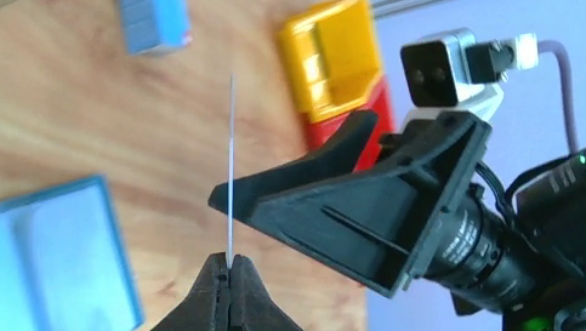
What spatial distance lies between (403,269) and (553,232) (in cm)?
9.6

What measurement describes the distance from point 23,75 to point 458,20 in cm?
80.4

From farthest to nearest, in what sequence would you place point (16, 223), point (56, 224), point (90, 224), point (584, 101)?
point (584, 101) → point (90, 224) → point (56, 224) → point (16, 223)

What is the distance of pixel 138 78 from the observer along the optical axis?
1.250ft

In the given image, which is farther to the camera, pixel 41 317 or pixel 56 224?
pixel 56 224

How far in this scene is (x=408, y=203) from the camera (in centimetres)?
26.2

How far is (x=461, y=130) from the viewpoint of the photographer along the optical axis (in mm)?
261

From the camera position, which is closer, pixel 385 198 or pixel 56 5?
pixel 385 198

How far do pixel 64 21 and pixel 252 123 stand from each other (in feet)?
0.82

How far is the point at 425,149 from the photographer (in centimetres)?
25.8

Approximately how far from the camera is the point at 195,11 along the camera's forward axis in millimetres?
471

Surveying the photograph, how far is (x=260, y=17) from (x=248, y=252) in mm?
268

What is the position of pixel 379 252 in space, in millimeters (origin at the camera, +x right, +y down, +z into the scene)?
(41, 43, 261)

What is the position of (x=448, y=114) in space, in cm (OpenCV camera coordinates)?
(7.6, -2.5, 27.2)

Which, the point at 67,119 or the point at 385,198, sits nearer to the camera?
the point at 385,198

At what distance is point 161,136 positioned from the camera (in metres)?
0.40

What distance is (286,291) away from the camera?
0.56 m

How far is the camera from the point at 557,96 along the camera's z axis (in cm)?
84.3

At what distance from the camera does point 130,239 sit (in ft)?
1.14

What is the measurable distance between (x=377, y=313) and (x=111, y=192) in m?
0.62

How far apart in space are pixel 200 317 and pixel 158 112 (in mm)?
324

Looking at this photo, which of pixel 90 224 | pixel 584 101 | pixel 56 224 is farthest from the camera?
pixel 584 101

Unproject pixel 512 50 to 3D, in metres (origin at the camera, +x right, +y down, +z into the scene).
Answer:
(0.123, -0.065, 0.318)
